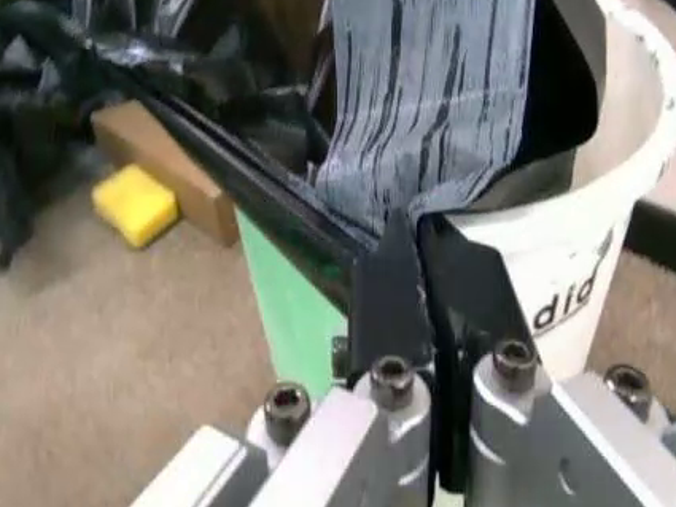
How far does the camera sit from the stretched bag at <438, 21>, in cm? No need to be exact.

approx. 13 centimeters

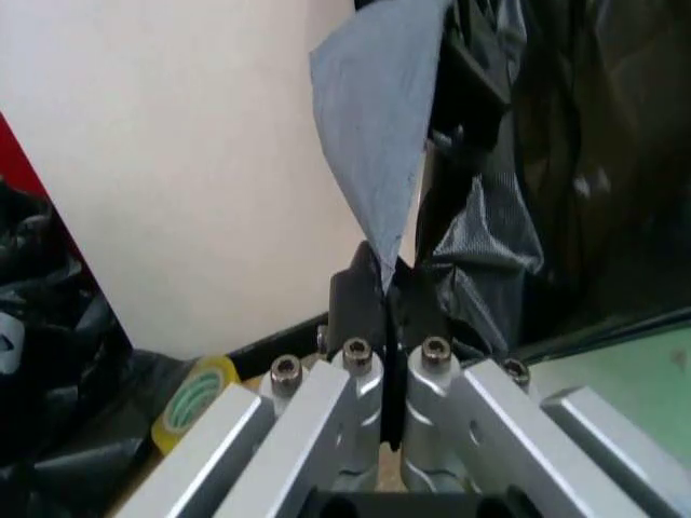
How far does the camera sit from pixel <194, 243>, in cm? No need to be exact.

approx. 55 centimeters

